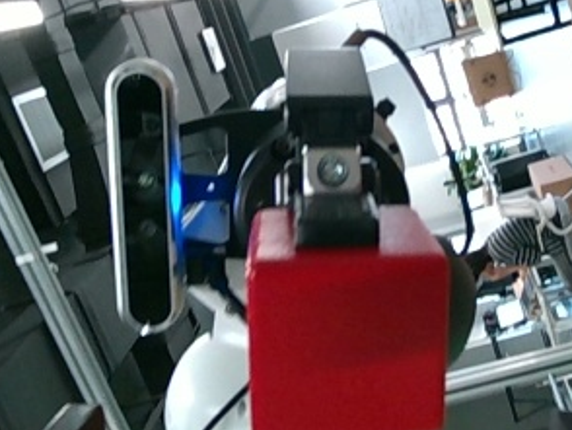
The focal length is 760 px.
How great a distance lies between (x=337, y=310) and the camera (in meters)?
0.171

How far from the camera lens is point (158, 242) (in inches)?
12.67

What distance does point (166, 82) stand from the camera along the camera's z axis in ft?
1.004

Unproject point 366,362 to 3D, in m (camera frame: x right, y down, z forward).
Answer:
(0.019, 0.034, 0.175)

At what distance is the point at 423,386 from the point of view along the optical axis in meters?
0.175

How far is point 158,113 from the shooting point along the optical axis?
1.023 ft

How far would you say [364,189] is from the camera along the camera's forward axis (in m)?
0.186

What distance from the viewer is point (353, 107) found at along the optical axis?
21.7 cm

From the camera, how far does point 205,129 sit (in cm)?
33.8

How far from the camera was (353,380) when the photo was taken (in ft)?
0.580

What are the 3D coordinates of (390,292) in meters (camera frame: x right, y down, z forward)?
(0.023, 0.017, 0.168)
